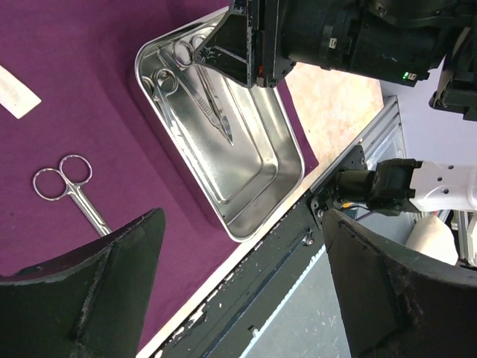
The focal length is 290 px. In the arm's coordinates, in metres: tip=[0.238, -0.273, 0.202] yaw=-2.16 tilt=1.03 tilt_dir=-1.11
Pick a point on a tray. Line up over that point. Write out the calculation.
Tray: pixel (231, 143)
Going straight down, the gripper lands at: (126, 193)
Gap right in the picture ≈ 0.136 m
Gap up in the picture ≈ 0.058 m
Picture right, in the arm's axes = (cos(yaw), sin(yaw)) = (cos(-2.16), sin(-2.16)) = (-0.556, -0.831)
Picture up, in the arm's axes = (-sin(yaw), cos(yaw)) = (0.831, -0.556)
Move = gap right * picture right + gap up * picture up = 0.136 * (-0.556, -0.831) + 0.058 * (0.831, -0.556) = (-0.027, -0.145) m
New position = tip + move = (0.238, -0.273) + (-0.027, -0.145) = (0.211, -0.418) m
Length of the move = sqrt((-0.027)^2 + (-0.145)^2) = 0.147 m
Lined up to begin with (within 0.02 m)? 0.147 >= 0.02, so no
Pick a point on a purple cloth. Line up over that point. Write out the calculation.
Purple cloth: pixel (70, 48)
Going straight down, the gripper lands at: (126, 193)
Gap right in the picture ≈ -0.050 m
Gap up in the picture ≈ 0.131 m
Picture right, in the arm's axes = (cos(yaw), sin(yaw)) = (cos(-2.16), sin(-2.16)) = (-0.556, -0.831)
Picture up, in the arm's axes = (-sin(yaw), cos(yaw)) = (0.831, -0.556)
Move = gap right * picture right + gap up * picture up = -0.050 * (-0.556, -0.831) + 0.131 * (0.831, -0.556) = (0.137, -0.031) m
New position = tip + move = (0.238, -0.273) + (0.137, -0.031) = (0.375, -0.304) m
Length of the move = sqrt(0.137^2 + (-0.031)^2) = 0.140 m
Lined up to begin with (within 0.02 m)? 0.140 >= 0.02, so no
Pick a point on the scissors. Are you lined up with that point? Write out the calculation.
Scissors: pixel (73, 190)
Going straight down, the gripper lands at: (126, 193)
Gap right in the picture ≈ -0.049 m
Gap up in the picture ≈ 0.006 m
Picture right, in the arm's axes = (cos(yaw), sin(yaw)) = (cos(-2.16), sin(-2.16)) = (-0.556, -0.831)
Picture up, in the arm's axes = (-sin(yaw), cos(yaw)) = (0.831, -0.556)
Move = gap right * picture right + gap up * picture up = -0.049 * (-0.556, -0.831) + 0.006 * (0.831, -0.556) = (0.032, 0.037) m
New position = tip + move = (0.238, -0.273) + (0.032, 0.037) = (0.270, -0.236) m
Length of the move = sqrt(0.032^2 + 0.037^2) = 0.049 m
Lined up (within 0.02 m)? 0.049 >= 0.02, so no
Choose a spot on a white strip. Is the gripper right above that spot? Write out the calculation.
White strip: pixel (19, 100)
Going straight down, the gripper lands at: (126, 193)
Gap right in the picture ≈ -0.086 m
Gap up in the picture ≈ 0.081 m
Picture right, in the arm's axes = (cos(yaw), sin(yaw)) = (cos(-2.16), sin(-2.16)) = (-0.556, -0.831)
Picture up, in the arm's axes = (-sin(yaw), cos(yaw)) = (0.831, -0.556)
Move = gap right * picture right + gap up * picture up = -0.086 * (-0.556, -0.831) + 0.081 * (0.831, -0.556) = (0.115, 0.026) m
New position = tip + move = (0.238, -0.273) + (0.115, 0.026) = (0.353, -0.247) m
Length of the move = sqrt(0.115^2 + 0.026^2) = 0.118 m
Lined up (within 0.02 m)? 0.118 >= 0.02, so no
